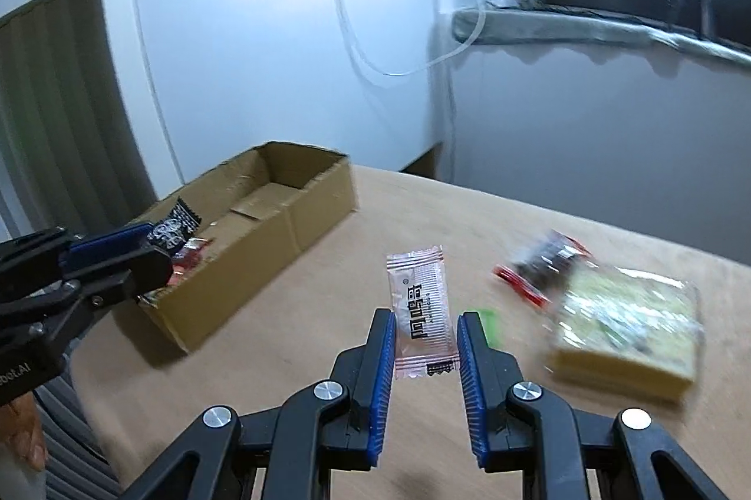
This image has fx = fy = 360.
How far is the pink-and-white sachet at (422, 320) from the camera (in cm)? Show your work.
Real size ≈ 4.6 cm
Opposite edges: (416, 251), (427, 376)
Apparent size = sqrt((427 - 416)^2 + (376 - 251)^2) = 125 px
Depth = focal length * real size / apparent size = 360 * 4.6 / 125 = 13.2 cm
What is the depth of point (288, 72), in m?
0.461
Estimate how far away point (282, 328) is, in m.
0.268
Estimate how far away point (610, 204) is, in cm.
72.4
